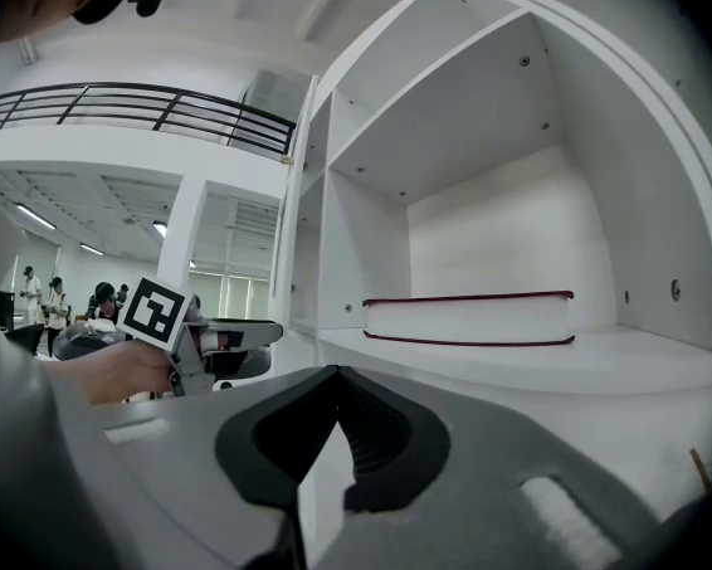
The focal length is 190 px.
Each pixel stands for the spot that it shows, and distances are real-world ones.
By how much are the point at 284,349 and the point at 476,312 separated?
0.48m

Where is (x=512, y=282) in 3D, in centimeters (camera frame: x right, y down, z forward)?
(26.4, -0.2, 27.5)

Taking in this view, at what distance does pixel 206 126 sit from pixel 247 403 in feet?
8.76

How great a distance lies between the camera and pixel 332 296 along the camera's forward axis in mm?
307

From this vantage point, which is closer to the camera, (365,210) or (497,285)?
(497,285)

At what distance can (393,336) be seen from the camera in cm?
20.9

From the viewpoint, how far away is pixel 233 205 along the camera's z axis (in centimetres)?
177.3

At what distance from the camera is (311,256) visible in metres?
0.59

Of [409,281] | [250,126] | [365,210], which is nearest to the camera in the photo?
[365,210]

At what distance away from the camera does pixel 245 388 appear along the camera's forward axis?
7.1 cm

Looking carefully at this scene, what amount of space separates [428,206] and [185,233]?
65.56 inches

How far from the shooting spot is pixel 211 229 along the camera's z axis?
2260 mm

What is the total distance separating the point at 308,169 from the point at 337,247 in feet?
1.54

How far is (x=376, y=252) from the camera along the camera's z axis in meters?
0.38

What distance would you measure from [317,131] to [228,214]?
203.2 centimetres

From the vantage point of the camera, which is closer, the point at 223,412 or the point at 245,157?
the point at 223,412

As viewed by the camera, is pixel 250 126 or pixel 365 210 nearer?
pixel 365 210

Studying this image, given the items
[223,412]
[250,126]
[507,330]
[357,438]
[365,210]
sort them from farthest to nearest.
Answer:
1. [250,126]
2. [365,210]
3. [507,330]
4. [357,438]
5. [223,412]

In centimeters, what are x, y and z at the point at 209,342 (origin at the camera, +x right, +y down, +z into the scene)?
(-16.7, 6.9, 17.8)

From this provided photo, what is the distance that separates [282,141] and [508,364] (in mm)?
2643

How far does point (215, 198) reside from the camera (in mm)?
1592

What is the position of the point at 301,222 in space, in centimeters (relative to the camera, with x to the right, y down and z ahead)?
(-17.1, -19.9, 56.4)

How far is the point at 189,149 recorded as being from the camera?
3.542 feet
